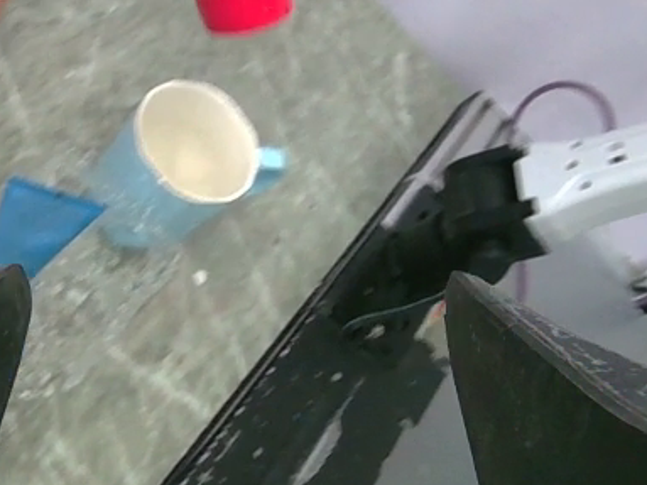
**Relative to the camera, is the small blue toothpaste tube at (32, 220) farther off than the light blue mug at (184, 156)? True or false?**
False

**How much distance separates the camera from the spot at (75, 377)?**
About 448 millimetres

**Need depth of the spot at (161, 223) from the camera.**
About 429 millimetres

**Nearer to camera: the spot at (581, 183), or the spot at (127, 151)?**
The spot at (127, 151)

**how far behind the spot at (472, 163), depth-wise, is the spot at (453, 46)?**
About 264 millimetres

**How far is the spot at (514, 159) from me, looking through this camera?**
About 542 millimetres

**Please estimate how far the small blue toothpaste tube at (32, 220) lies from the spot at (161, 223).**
About 104 millimetres

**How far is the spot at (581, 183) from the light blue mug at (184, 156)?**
About 271 millimetres

